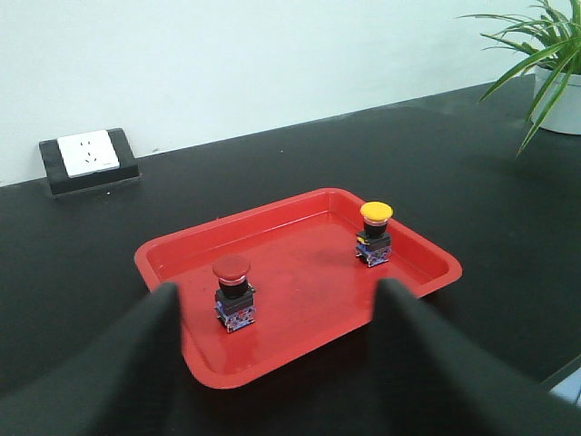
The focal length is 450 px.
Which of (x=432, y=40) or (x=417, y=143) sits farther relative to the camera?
(x=432, y=40)

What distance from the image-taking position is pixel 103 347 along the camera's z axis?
3.35 inches

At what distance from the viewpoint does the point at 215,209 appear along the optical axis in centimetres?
72.0

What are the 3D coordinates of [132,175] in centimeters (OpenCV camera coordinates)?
(-27.4, -4.0, 82.5)

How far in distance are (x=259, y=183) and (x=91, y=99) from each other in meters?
0.35

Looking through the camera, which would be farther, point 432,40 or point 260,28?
point 432,40

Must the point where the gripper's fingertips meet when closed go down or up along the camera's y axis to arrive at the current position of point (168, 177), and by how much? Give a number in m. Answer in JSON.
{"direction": "up", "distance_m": 0.067}

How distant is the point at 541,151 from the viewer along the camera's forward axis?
0.90 meters

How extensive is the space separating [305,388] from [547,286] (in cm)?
32.9

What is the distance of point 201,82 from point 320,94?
0.999 ft

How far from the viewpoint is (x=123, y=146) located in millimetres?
840

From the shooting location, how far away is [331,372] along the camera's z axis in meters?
0.43

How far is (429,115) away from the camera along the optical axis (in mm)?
1115

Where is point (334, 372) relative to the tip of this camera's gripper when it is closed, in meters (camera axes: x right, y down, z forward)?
(0.050, 0.139, 0.314)

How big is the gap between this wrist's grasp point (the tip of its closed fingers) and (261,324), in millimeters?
383

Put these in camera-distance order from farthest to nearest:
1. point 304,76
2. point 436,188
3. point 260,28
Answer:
1. point 304,76
2. point 260,28
3. point 436,188

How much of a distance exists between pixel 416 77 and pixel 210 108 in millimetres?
601

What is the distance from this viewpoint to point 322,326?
484mm

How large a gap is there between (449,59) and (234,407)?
45.32 inches

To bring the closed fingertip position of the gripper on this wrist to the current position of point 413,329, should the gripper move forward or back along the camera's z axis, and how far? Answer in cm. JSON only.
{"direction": "back", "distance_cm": 3.0}

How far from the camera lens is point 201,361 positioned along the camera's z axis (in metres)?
0.41

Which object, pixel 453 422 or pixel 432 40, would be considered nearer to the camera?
pixel 453 422

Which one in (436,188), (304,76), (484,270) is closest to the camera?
(484,270)

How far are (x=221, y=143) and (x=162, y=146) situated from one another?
12.5cm

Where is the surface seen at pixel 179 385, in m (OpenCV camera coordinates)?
(-0.096, 0.176, 0.421)

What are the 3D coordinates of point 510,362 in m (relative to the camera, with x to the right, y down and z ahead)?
(0.224, 0.162, 0.444)

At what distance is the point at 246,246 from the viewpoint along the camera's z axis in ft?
2.03
